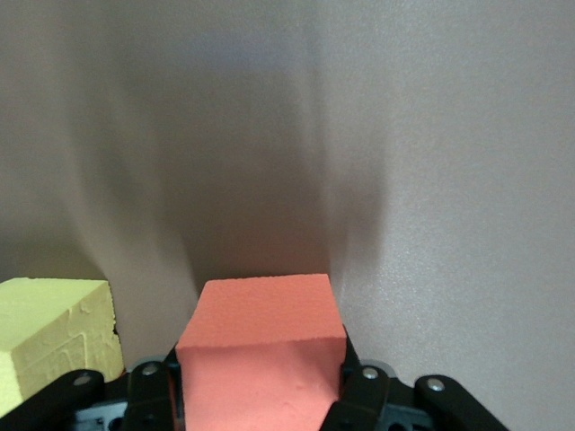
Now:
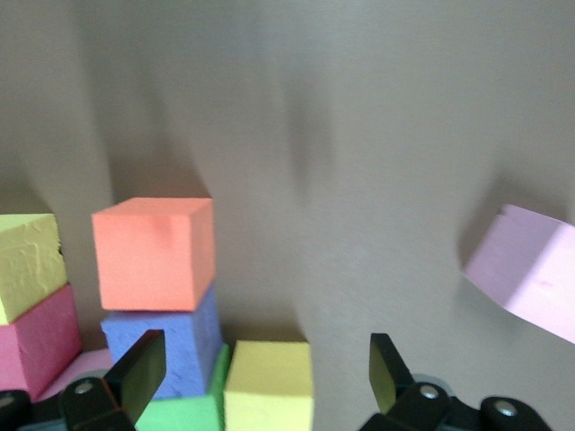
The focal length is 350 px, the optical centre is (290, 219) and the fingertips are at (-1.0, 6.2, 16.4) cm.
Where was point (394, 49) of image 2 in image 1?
out of view
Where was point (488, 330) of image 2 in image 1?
out of view
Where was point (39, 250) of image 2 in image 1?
[89, 340]
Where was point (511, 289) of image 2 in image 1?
out of view
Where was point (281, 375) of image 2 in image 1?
out of view
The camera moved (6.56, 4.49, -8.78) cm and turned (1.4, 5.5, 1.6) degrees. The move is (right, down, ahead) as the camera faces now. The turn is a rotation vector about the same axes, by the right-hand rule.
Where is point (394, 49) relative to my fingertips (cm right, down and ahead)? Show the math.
Match in image 1: out of view, so can't triangulate
Estimated depth ≈ 23.3 cm
Right of the camera = (x - centre x) × depth / focal length = (394 - 290) × 23.3 / 350 = 6.9 cm
Down from the camera = (y - centre y) × depth / focal length = (49 - 219) × 23.3 / 350 = -11.3 cm
Offset = (right, down, depth) - fingertips = (6.9, -11.3, 23.3) - (-1.0, 6.2, 16.4) = (7.9, -17.5, 6.9) cm
Between the fingers? no
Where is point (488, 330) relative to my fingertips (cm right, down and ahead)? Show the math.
Match in image 1: out of view, so can't triangulate
Estimated depth ≈ 28.3 cm
Right of the camera ≈ 16.2 cm
Down from the camera ≈ 9.1 cm
Offset = (right, down, depth) - fingertips = (16.2, 9.1, 28.3) - (-1.0, 6.2, 16.4) = (17.2, 2.9, 11.9) cm
Between the fingers? no
